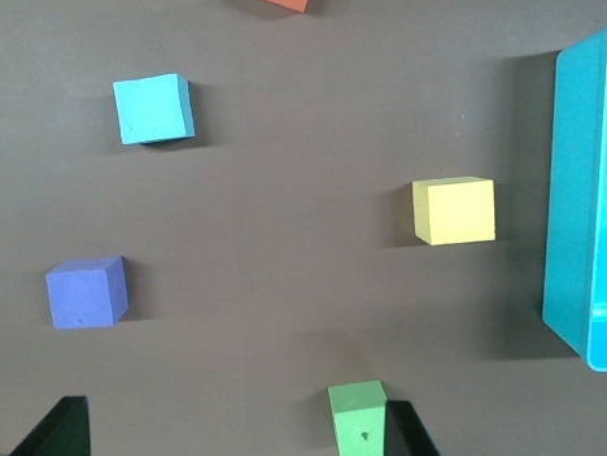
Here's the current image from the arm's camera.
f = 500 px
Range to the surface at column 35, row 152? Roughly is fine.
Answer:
Maybe 0.52m.
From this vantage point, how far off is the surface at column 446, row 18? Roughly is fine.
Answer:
It's roughly 0.53m from the lens.
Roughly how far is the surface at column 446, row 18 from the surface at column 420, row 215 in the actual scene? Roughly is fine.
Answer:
About 0.21m apart.
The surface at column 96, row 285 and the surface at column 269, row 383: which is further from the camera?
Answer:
Farther: the surface at column 269, row 383
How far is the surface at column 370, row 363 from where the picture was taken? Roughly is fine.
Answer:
About 0.58m.
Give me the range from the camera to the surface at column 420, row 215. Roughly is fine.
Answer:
About 0.52m from the camera.
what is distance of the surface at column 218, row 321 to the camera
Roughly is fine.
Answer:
0.57m.
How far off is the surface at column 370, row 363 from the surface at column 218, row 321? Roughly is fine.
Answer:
It comes to 0.18m.
